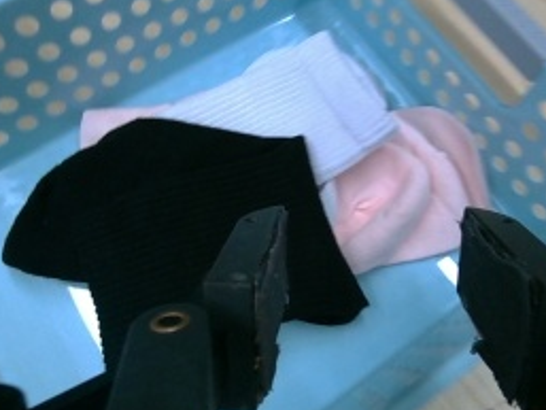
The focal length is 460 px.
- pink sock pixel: (408,188)
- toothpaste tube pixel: Not in frame.
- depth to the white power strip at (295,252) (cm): Can't see any white power strip.
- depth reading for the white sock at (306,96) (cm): 23
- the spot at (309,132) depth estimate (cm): 22
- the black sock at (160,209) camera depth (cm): 20
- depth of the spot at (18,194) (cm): 25
